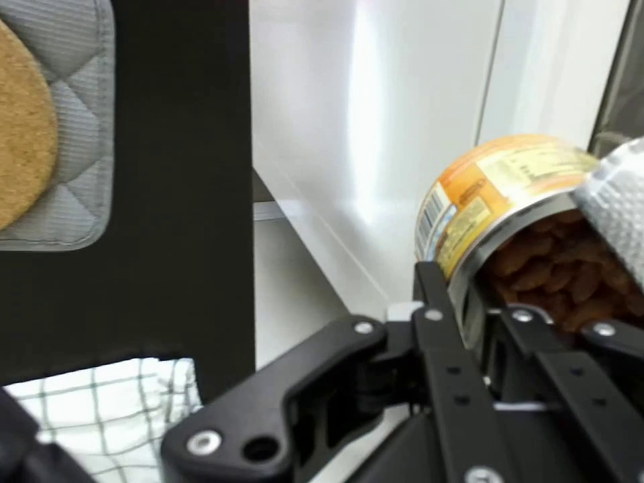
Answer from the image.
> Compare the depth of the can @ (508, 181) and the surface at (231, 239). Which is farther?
The surface at (231, 239)
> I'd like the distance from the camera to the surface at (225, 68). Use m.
0.383 metres
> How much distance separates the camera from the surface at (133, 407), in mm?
451 millimetres
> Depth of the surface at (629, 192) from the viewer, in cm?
12.5 centimetres
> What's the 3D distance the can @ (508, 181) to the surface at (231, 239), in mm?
326 millimetres
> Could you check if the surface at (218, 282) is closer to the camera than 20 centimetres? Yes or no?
No
